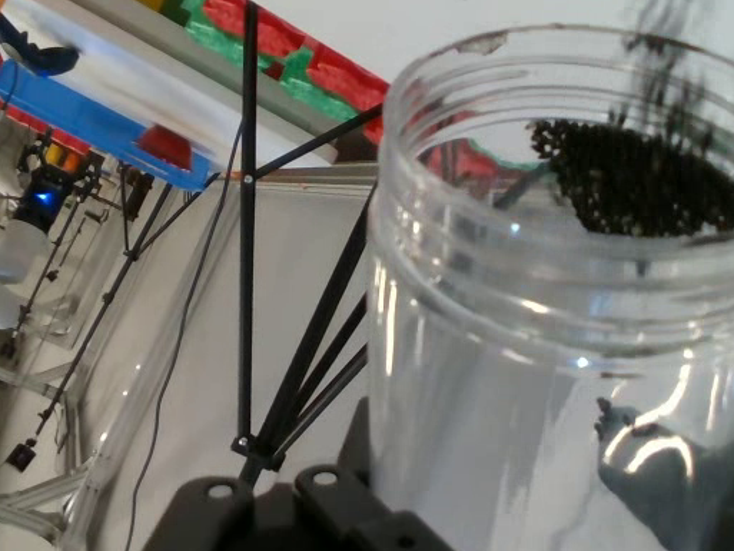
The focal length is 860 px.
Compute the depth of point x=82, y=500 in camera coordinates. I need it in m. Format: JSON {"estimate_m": 3.2}
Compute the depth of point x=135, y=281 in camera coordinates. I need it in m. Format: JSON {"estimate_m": 3.9}
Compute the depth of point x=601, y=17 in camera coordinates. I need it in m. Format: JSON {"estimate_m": 0.5}
